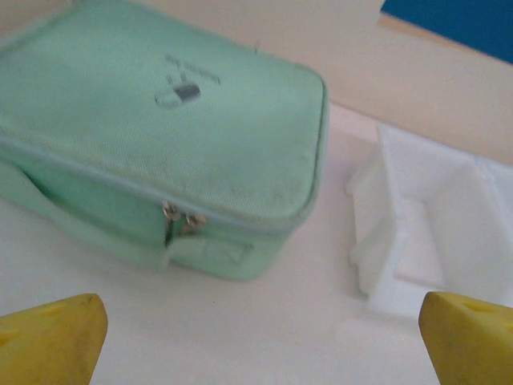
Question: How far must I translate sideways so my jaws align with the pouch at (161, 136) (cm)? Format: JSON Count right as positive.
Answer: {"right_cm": -7}

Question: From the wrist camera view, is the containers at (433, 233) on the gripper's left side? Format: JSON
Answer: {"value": false}

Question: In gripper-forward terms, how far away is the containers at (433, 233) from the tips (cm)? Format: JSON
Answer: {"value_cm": 24}

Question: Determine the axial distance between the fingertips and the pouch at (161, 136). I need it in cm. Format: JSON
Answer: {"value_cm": 14}

